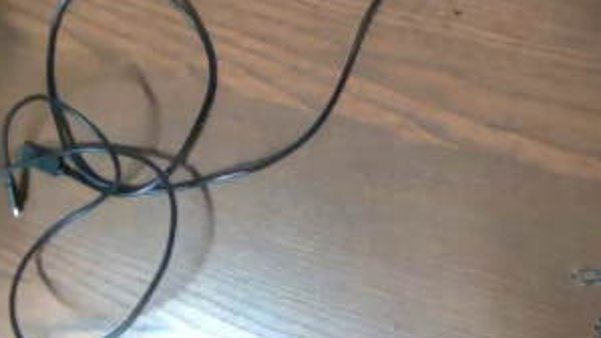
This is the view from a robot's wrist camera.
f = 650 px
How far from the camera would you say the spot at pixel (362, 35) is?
Approximately 18.9 inches.
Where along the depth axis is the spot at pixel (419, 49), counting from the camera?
About 18.8 inches from the camera.
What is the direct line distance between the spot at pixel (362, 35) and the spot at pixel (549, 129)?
Straight line: 5.7 inches.
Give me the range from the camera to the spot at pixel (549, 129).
Estimated at 18.2 inches.
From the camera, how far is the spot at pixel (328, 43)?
It's 19.1 inches away.
